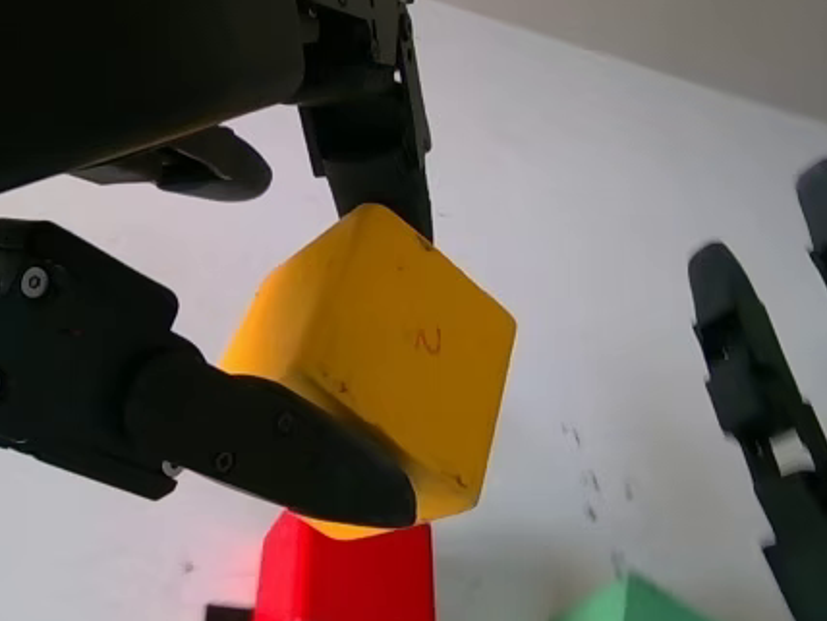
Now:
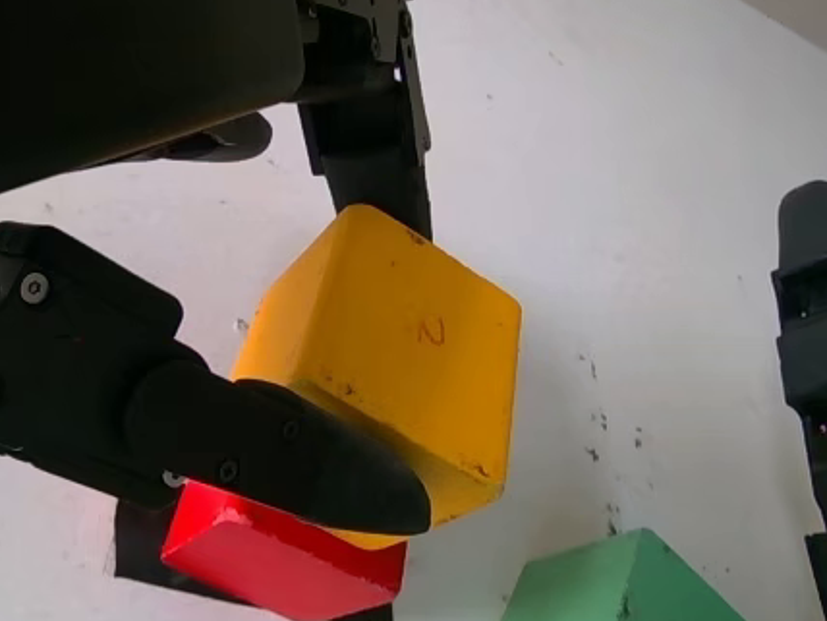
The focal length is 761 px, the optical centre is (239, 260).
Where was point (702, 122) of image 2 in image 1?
[634, 193]
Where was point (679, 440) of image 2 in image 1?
[666, 484]
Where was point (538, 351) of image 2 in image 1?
[525, 431]
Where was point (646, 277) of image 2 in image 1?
[609, 345]
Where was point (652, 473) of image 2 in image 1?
[647, 519]
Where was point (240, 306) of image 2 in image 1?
hidden
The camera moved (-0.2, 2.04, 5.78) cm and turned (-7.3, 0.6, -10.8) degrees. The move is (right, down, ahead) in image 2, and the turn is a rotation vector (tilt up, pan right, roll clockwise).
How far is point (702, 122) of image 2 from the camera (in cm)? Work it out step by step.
Match in image 1: (634, 193)
Lens distortion: small
With the camera's turn undone = (634, 193) rotated by (7.3, -0.6, 10.8) degrees = (644, 171)
Disparity in x = 644 - 702 = -58 px
Pixels from centre = 644 - 239 = 405 px
Depth = (focal length * move right - pixels from centre * move ahead) / disparity = (761 * (-0.2) - 405 * 5.78) / (-58) = (-152.2 - 2340.9) / (-58) = -2493.1 / (-58) = 43.0 cm
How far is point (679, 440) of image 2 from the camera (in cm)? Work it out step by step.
Match in image 1: (666, 484)
Lens distortion: small
With the camera's turn undone = (666, 484) rotated by (7.3, -0.6, 10.8) degrees = (603, 453)
Disparity in x = 603 - 679 = -76 px
Pixels from centre = 603 - 239 = 364 px
Depth = (focal length * move right - pixels from centre * move ahead) / disparity = (761 * (-0.2) - 364 * 5.78) / (-76) = (-152.2 - 2103.92) / (-76) = -2256.12 / (-76) = 29.7 cm
